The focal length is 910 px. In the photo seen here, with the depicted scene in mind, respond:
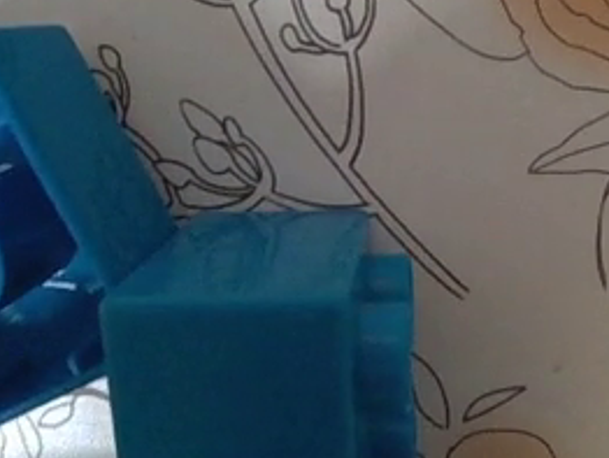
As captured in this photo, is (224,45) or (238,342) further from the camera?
(224,45)

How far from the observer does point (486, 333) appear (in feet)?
0.323

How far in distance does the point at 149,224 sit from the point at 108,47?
2.1 cm

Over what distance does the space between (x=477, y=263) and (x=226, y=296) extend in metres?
0.035

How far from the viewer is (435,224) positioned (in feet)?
0.317

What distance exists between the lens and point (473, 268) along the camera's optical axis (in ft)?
0.319

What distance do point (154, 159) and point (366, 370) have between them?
0.039 metres

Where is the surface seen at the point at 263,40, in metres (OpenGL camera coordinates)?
(-0.004, 0.020, -0.096)

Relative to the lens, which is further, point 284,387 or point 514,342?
point 514,342

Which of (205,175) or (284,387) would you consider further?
(205,175)

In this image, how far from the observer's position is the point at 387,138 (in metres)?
0.096

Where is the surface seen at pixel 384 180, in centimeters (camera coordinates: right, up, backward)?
(0.9, 0.5, -9.7)

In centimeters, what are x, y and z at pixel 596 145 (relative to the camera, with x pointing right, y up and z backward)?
(3.0, 0.9, -9.2)

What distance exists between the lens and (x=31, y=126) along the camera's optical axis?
0.258ft

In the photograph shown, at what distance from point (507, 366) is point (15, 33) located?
0.060 meters

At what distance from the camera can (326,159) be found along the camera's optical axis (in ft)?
0.319

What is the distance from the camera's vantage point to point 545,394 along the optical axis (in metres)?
0.099

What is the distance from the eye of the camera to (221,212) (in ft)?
0.330

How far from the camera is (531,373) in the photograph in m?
0.099

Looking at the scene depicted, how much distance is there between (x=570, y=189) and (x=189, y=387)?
1.79 inches

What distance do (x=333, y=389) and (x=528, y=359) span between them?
35mm
